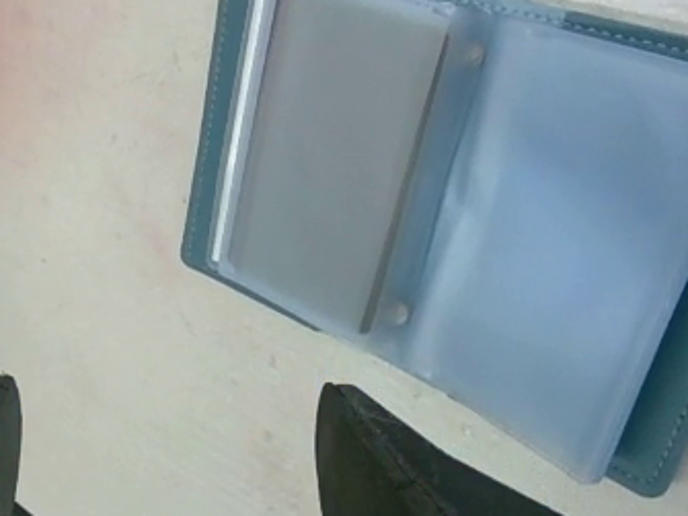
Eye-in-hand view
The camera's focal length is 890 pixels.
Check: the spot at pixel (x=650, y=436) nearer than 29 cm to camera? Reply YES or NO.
YES
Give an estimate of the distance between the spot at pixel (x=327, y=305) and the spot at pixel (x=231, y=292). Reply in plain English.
Around 4.6 cm.
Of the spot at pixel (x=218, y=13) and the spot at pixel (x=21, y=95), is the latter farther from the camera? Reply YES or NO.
YES
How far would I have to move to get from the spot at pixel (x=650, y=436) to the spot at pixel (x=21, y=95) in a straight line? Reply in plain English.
Roughly 24.3 cm in a straight line.
